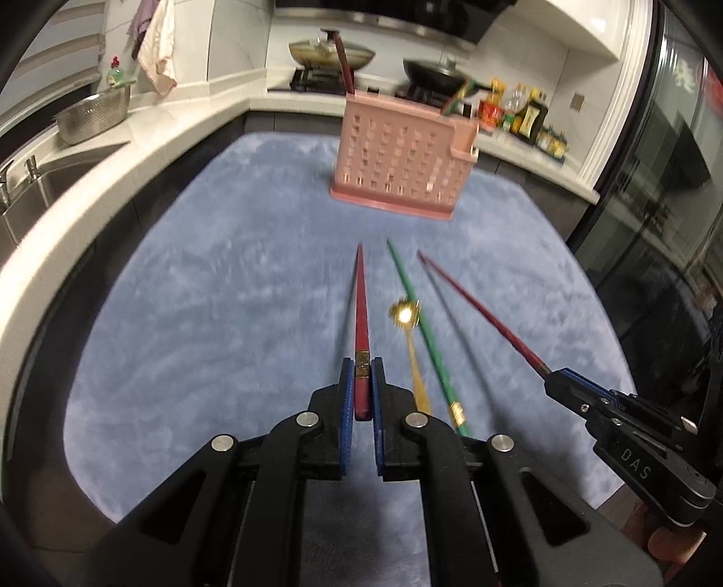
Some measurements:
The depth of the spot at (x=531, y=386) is 0.23 m.
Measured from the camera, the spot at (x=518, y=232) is 0.43 m away.
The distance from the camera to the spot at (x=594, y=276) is 1.72 m.
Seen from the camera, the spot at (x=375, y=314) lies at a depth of 0.26 m.
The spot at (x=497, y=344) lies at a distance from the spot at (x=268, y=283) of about 0.24 m.
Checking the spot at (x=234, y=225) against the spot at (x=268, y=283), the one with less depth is the spot at (x=268, y=283).
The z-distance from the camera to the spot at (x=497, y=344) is 0.26 m.
